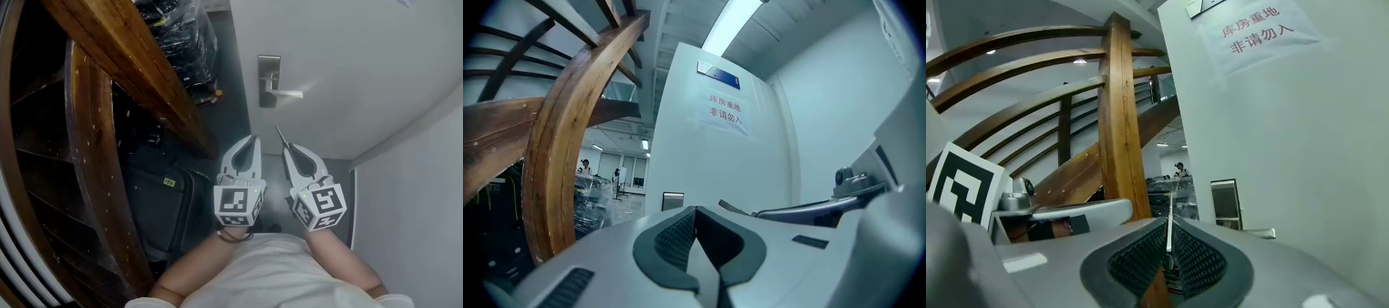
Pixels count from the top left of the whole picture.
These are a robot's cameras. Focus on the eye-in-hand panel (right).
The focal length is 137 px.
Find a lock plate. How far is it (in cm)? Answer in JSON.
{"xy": [1225, 203], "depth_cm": 34.8}
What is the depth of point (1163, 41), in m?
1.078
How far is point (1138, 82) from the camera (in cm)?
277.7
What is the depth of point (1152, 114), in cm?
104.2
